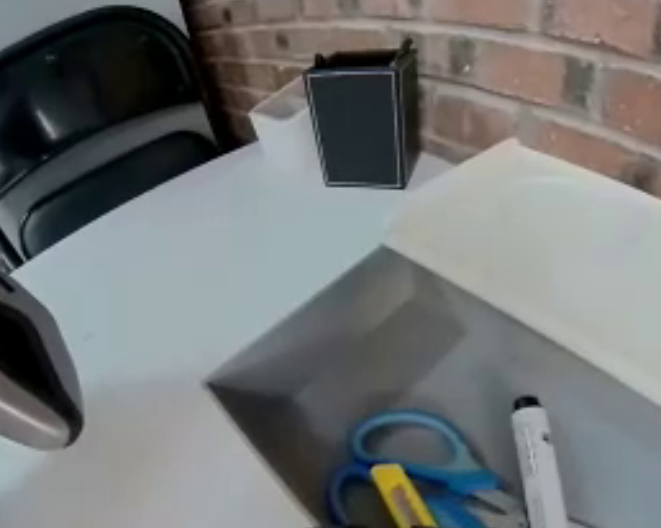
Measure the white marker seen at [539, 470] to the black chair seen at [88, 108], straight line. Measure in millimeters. 765
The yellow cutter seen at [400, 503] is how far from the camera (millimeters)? 144
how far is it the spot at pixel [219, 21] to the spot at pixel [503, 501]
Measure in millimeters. 890
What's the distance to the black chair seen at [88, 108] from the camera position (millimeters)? 604
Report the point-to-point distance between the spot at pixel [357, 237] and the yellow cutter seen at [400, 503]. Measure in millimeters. 233
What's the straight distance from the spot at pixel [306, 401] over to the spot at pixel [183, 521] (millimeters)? 96
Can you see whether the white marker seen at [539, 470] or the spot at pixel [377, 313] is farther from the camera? spot at pixel [377, 313]
